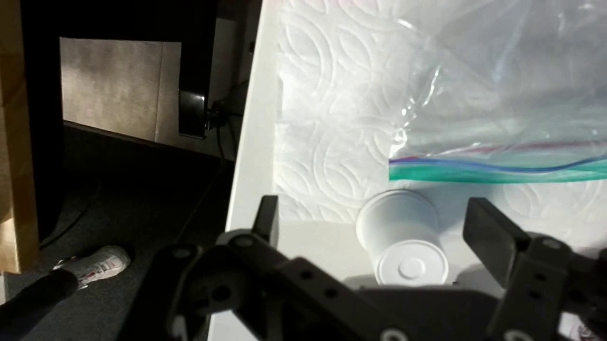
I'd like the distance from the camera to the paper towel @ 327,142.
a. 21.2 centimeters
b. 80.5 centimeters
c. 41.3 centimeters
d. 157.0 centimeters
a.
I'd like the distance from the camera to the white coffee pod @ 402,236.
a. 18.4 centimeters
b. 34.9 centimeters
a.
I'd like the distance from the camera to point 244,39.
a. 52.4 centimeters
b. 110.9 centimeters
b.
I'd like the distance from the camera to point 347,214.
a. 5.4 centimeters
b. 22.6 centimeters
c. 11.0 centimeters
b.
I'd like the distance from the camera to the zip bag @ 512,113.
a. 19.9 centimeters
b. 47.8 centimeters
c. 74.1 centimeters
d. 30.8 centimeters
a.
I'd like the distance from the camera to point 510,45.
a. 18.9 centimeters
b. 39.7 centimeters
a.
